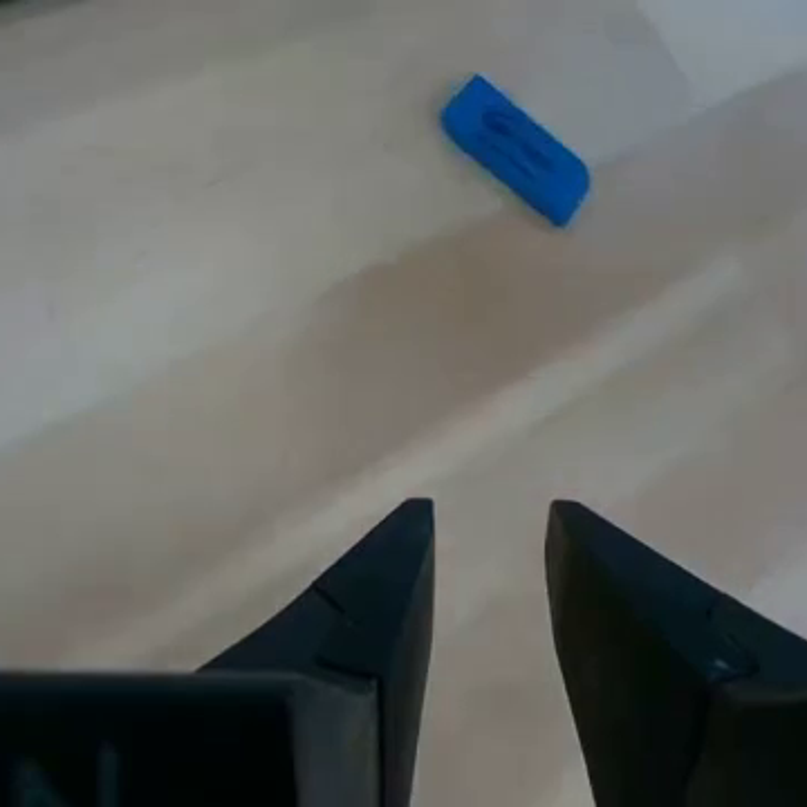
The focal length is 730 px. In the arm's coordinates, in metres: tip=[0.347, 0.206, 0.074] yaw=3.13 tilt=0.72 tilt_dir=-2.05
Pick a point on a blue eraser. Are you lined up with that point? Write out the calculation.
Blue eraser: pixel (496, 133)
Going straight down, the gripper lands at: (353, 568)
Error right in the picture ≈ 0.038 m
Error up in the picture ≈ 0.126 m
Picture right, in the arm's axes = (cos(yaw), sin(yaw)) = (cos(3.13), sin(3.13)) = (-1.000, 0.012)
Picture up, in the arm's axes = (-sin(yaw), cos(yaw)) = (-0.012, -1.000)
Move = error right × picture right + error up × picture up = 0.038 × (-1.000, 0.012) + 0.126 × (-0.012, -1.000) = (-0.040, -0.126) m
New position = tip + move = (0.347, 0.206) + (-0.040, -0.126) = (0.307, 0.080) m
Distance to move = √((-0.040)² + (-0.126)²) = 0.132 m
Lined up (within 0.02 m)? 0.132 ≥ 0.02, so no
